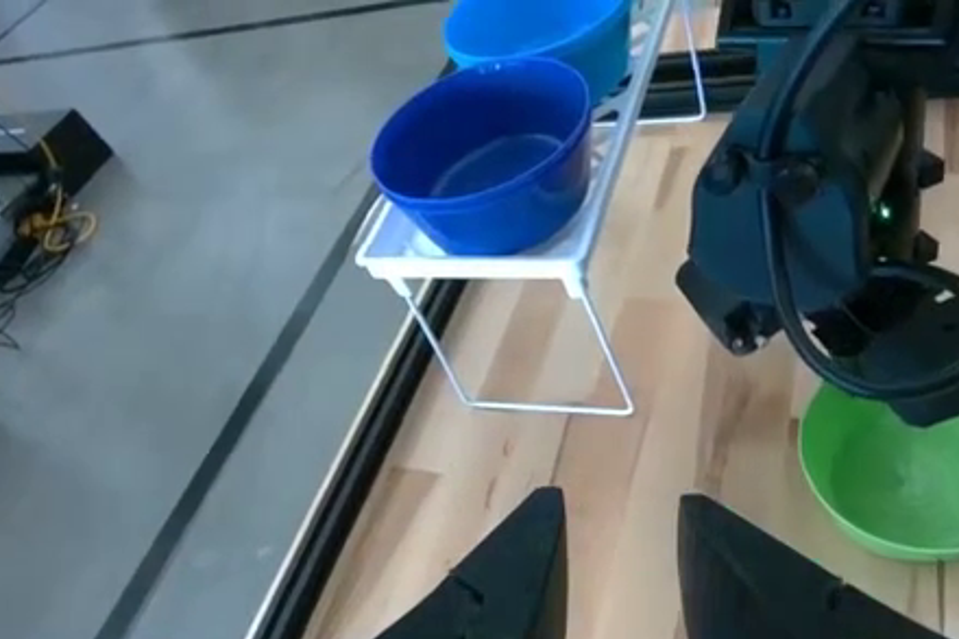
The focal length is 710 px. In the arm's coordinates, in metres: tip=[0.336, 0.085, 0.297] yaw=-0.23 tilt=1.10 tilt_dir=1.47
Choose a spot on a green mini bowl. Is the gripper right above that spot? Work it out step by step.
Green mini bowl: pixel (929, 480)
Going straight down, the gripper lands: below the image
Error right in the image ≈ 0.128 m
Error up in the image ≈ 0.171 m
Image right, in the arm's axes = (cos(yaw), sin(yaw)) = (cos(-0.23), sin(-0.23)) = (0.974, -0.228)
Image up, in the arm's axes = (-sin(yaw), cos(yaw)) = (0.228, 0.974)
Move = error right × image right + error up × image up = 0.128 × (0.974, -0.228) + 0.171 × (0.228, 0.974) = (0.164, 0.137) m
Goal = tip + move = (0.336, 0.085) + (0.164, 0.137) = (0.500, 0.222) m
Length of the move = √(0.164² + 0.137²) = 0.214 m
Lined up (within 0.02 m)? 0.214 ≥ 0.02, so no
